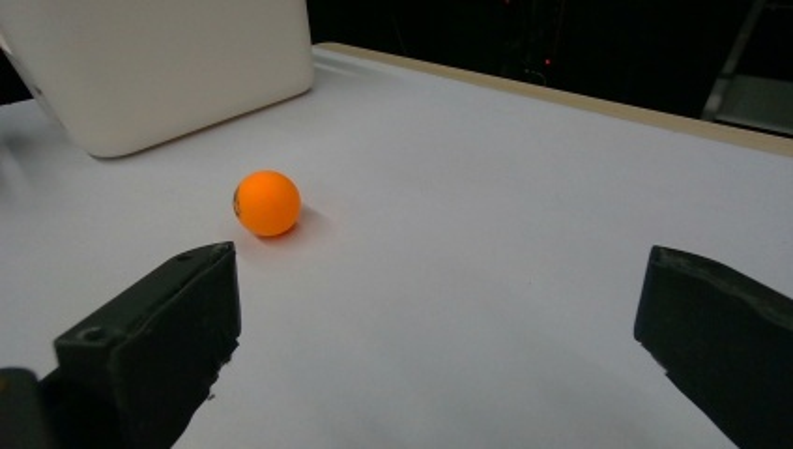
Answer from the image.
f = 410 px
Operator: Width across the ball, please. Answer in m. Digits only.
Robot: 0.039
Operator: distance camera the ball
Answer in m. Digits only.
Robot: 0.235
